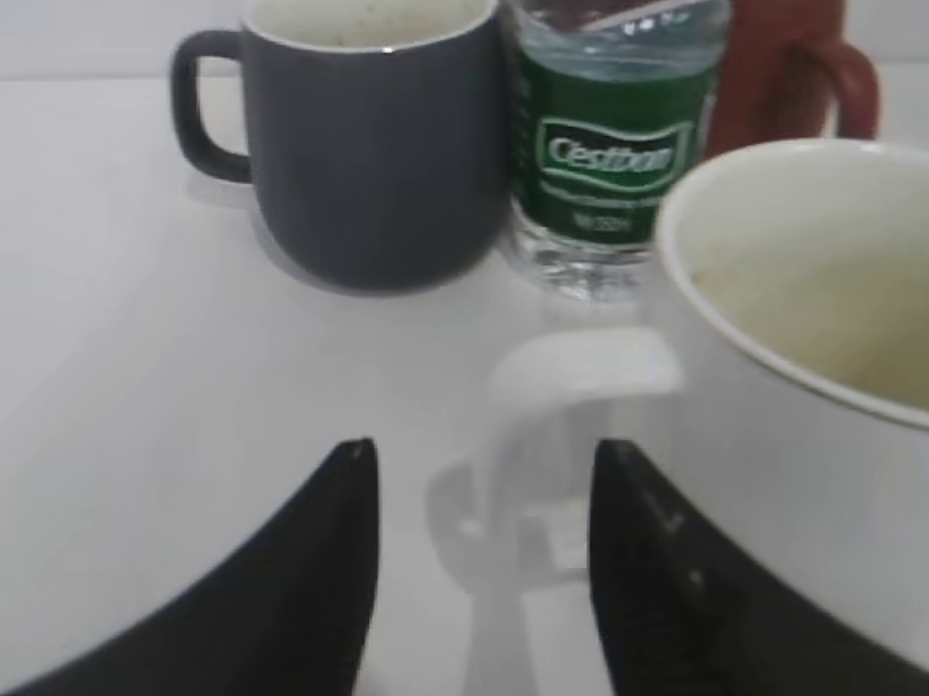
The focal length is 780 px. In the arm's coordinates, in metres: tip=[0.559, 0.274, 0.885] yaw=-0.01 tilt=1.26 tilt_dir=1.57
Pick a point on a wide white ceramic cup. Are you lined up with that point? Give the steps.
Wide white ceramic cup: at (825, 343)
Spot straight below the gripper: (478, 686)
Error right in the image ≈ 0.082 m
Error up in the image ≈ 0.065 m
Image right, in the arm's axes = (cos(yaw), sin(yaw)) = (cos(-0.01), sin(-0.01)) = (1.000, -0.010)
Image up, in the arm's axes = (-sin(yaw), cos(yaw)) = (0.010, 1.000)
Move = error right × image right + error up × image up = 0.082 × (1.000, -0.010) + 0.065 × (0.010, 1.000) = (0.083, 0.064) m
New position = tip + move = (0.559, 0.274) + (0.083, 0.064) = (0.642, 0.338) m
Distance to move = √(0.083² + 0.064²) = 0.105 m
Lined up (within 0.02 m)? 0.105 ≥ 0.02, so no
